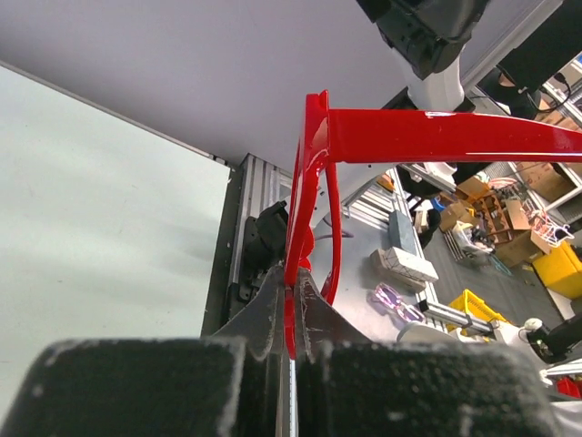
Operator: Quick one: depth of the spot at pixel column 360, row 199 (m)? Digits only.
Robot: 1.059
Operator: Depth of the spot at pixel column 254, row 144 from the viewer (m)? Digits only.
Robot: 0.870
Operator: Going by depth from the camera, is the spot at pixel column 453, row 233 the nearer one relative to the spot at pixel column 387, row 44? Return a boolean.
Robot: false
Operator: Which is farther out, the spot at pixel column 35, row 128 or the spot at pixel column 132, row 69?
Robot: spot at pixel column 132, row 69
Operator: Where along the depth axis is the spot at pixel column 74, row 238, counting from the camera (m)? Digits only.
Robot: 0.535
Operator: How far does the spot at pixel column 132, row 69 sit from the spot at pixel column 35, row 128 (m)? Digits only.
Robot: 0.223
Operator: What's the spatial distance between the spot at pixel column 360, row 199 and the spot at pixel column 74, row 238 (m)? Digits only.
Robot: 0.752
Operator: What is the direct line distance between the spot at pixel column 387, row 44 and the spot at pixel column 453, row 233 (m)? Digits only.
Robot: 3.041
